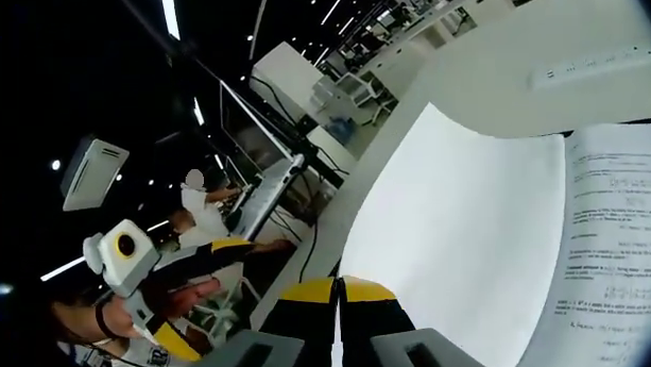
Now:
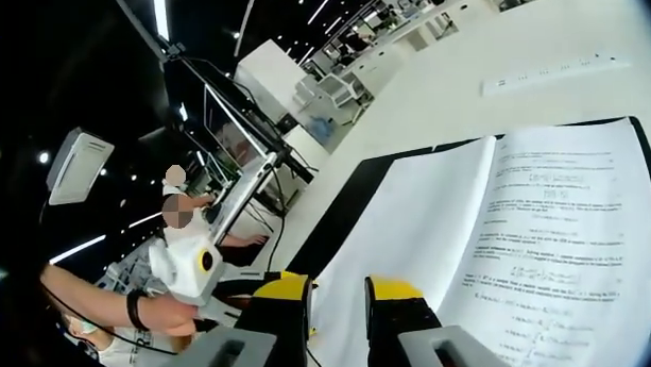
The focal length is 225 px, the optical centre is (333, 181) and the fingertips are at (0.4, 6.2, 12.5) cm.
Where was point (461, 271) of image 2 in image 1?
[553, 296]
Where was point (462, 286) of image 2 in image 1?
[556, 314]
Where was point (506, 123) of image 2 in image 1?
[562, 120]
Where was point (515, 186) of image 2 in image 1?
[599, 193]
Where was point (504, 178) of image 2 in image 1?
[586, 183]
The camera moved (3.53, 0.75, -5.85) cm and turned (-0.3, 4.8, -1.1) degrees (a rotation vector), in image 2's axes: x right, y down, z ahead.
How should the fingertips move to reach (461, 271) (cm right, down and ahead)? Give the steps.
In image 1: (553, 296)
Lens distortion: too large to triangulate
Estimated depth ≈ 14.7 cm
Right of the camera ≈ 10.1 cm
Down from the camera ≈ 7.2 cm
From the fingertips = (right, down, depth) - fingertips = (10.1, 7.2, 14.7) - (0.4, 6.2, 12.5) = (9.7, 1.0, 2.2) cm
Between the fingers? no
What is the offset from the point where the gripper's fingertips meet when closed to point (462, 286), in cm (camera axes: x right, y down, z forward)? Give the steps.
In image 1: (556, 314)
Lens distortion: too large to triangulate
Estimated depth ≈ 13.7 cm
Right of the camera ≈ 9.8 cm
Down from the camera ≈ 8.0 cm
From the fingertips = (right, down, depth) - fingertips = (9.8, 8.0, 13.7) - (0.4, 6.2, 12.5) = (9.4, 1.8, 1.2) cm
Between the fingers? no
